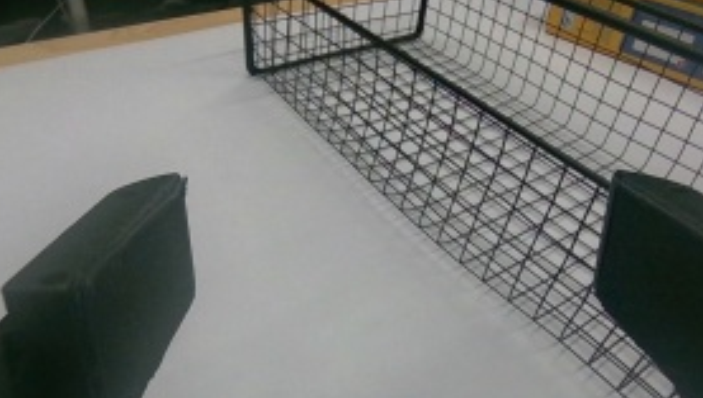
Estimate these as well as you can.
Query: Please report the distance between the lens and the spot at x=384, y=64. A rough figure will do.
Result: roughly 41 cm
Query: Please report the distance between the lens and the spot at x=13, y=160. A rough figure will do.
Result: roughly 28 cm
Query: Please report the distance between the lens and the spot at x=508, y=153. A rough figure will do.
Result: roughly 33 cm
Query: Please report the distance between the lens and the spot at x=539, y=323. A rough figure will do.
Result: roughly 22 cm
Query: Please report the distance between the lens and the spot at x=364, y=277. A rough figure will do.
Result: roughly 24 cm
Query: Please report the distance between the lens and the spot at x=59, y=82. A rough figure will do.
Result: roughly 35 cm
